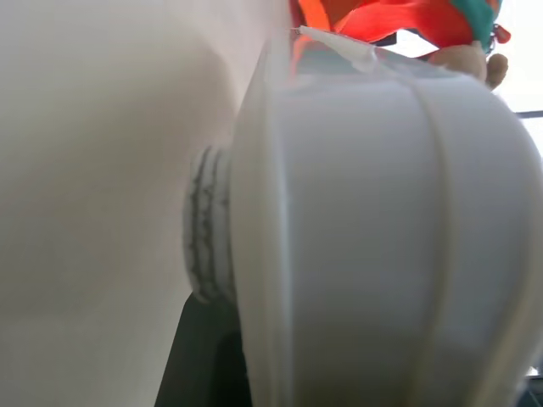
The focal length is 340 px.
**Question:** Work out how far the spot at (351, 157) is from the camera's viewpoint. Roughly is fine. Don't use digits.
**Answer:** seven centimetres

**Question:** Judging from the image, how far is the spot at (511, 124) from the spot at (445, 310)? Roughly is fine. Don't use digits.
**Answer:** five centimetres

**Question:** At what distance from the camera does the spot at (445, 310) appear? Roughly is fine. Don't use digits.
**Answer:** seven centimetres

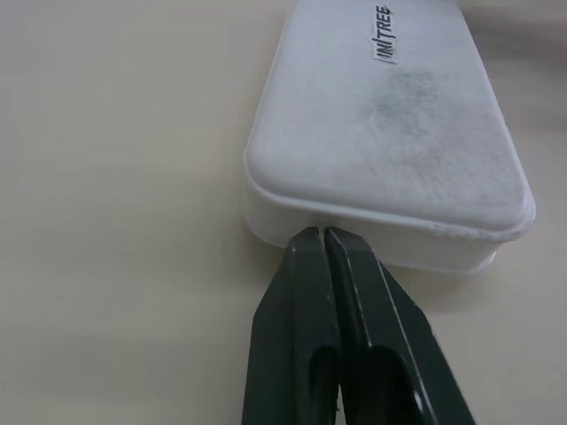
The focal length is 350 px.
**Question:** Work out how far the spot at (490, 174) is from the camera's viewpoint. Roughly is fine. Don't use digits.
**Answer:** ten centimetres

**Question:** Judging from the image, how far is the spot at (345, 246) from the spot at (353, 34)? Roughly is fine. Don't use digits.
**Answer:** ten centimetres

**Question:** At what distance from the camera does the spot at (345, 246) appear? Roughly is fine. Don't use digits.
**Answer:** eight centimetres

